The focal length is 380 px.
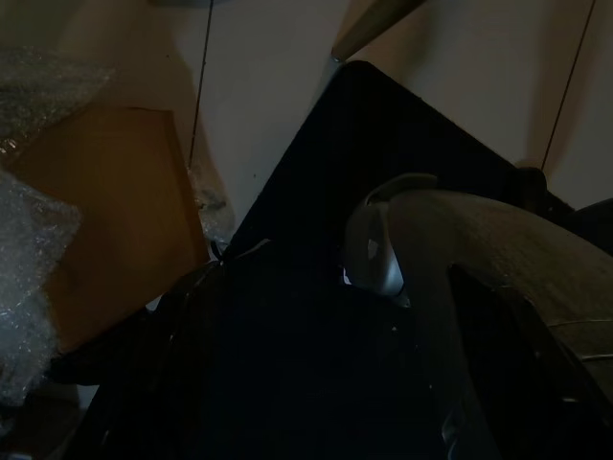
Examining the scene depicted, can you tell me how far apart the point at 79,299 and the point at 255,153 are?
0.342 metres

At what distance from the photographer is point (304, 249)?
2.181 feet

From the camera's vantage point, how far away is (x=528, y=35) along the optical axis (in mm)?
650

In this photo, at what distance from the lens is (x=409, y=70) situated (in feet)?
2.098

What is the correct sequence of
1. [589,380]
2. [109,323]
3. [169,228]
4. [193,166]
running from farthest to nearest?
[193,166], [169,228], [109,323], [589,380]

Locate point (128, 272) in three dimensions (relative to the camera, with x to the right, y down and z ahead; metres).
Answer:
(-0.204, 0.052, 0.452)

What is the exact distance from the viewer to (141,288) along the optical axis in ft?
1.538

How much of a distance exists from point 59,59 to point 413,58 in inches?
19.65

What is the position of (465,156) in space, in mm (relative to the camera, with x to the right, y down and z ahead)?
(270, -118, 656)

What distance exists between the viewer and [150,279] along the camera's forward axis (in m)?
0.483

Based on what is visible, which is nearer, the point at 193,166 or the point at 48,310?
the point at 48,310

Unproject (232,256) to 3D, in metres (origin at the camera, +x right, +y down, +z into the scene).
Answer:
(-0.123, 0.049, 0.664)

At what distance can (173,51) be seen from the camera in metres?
0.590

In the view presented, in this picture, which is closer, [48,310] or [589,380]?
[589,380]

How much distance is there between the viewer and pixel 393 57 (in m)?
0.633

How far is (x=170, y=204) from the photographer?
519mm

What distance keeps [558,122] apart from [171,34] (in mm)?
647

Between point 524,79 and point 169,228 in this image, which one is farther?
point 524,79

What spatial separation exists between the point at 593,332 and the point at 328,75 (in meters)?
0.574

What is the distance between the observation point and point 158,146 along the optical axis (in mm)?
505

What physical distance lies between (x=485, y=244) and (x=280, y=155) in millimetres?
512

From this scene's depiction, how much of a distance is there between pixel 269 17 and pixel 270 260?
1.251ft

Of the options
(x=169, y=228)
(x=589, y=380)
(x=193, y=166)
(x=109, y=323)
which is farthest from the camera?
(x=193, y=166)
